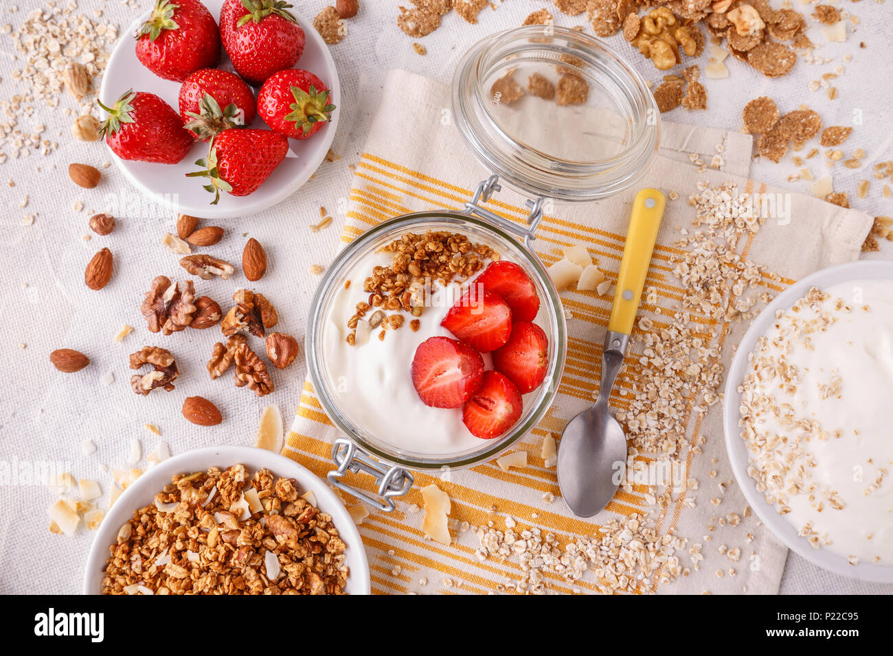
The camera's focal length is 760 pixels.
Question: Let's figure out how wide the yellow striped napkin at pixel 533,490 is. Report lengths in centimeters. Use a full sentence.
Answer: The span of the yellow striped napkin at pixel 533,490 from edge to edge is 26.8 cm.

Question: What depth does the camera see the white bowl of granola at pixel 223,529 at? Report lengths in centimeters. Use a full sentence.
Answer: Relative to the camera, the white bowl of granola at pixel 223,529 sits at a depth of 36.5 cm.

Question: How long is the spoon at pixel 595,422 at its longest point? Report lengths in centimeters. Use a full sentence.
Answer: Based on the photo, the length of the spoon at pixel 595,422 is estimated at 16.8 cm.

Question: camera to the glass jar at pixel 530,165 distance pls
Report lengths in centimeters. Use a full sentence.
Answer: The camera is separated from the glass jar at pixel 530,165 by 35.1 cm.

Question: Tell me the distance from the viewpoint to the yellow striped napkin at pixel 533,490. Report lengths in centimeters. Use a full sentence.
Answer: The yellow striped napkin at pixel 533,490 sits 39.1 cm from the camera.

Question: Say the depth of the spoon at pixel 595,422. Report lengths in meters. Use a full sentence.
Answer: From the viewpoint of this photo, the spoon at pixel 595,422 is 0.383 m away.

